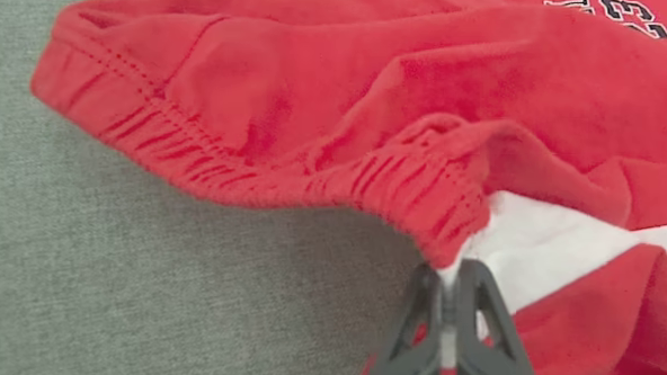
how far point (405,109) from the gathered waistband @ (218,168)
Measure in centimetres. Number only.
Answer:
5.2
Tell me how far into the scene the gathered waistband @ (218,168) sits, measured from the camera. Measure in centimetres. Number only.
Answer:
13.9
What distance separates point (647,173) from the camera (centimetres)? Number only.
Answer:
17.0
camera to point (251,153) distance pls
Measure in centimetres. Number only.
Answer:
14.5
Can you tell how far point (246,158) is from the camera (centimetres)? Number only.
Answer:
14.4
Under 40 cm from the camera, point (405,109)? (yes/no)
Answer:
yes
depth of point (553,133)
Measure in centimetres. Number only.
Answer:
16.9
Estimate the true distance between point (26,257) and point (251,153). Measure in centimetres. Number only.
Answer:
6.4
